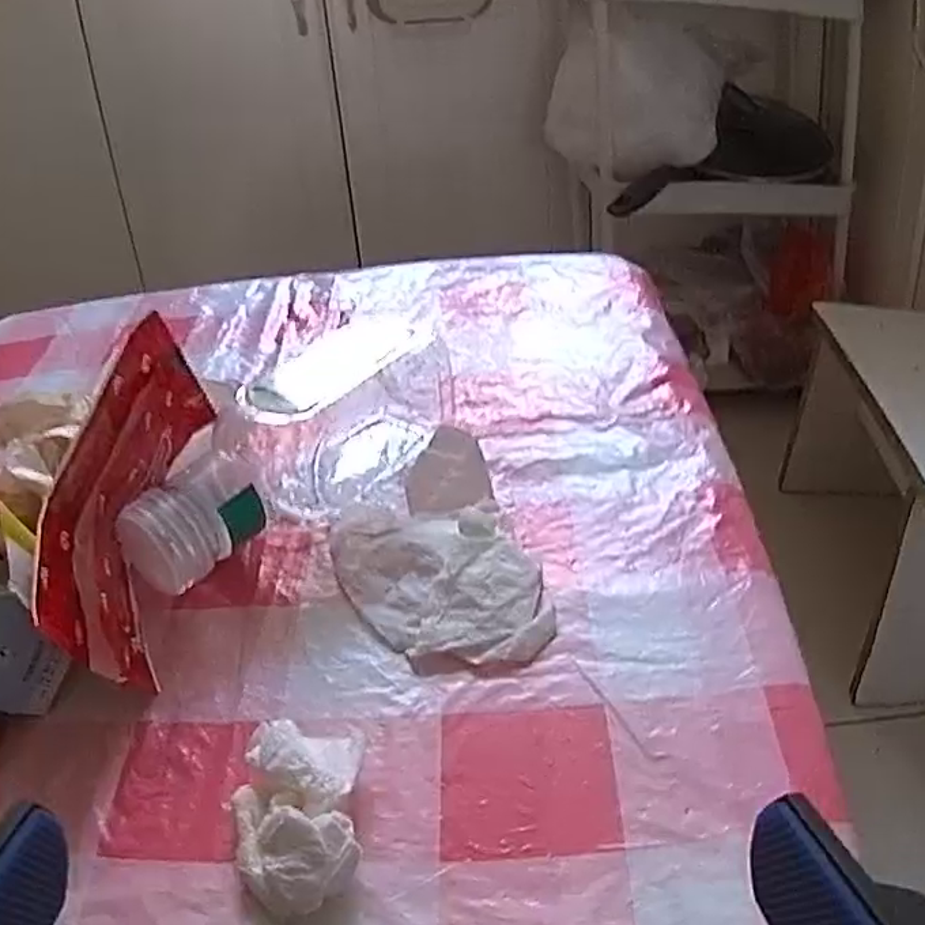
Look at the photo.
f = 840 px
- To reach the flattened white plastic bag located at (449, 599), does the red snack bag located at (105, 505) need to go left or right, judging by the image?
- right
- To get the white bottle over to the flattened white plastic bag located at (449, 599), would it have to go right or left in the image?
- right
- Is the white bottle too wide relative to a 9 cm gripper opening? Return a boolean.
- false
